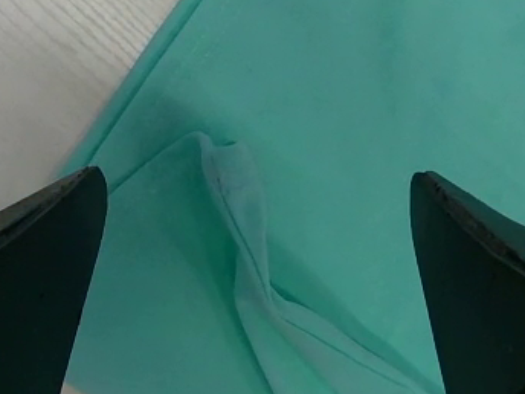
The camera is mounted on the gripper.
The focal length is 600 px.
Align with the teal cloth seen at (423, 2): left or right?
My answer: right.

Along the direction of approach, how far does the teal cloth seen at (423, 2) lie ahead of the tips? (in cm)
Close to 13.2 cm.

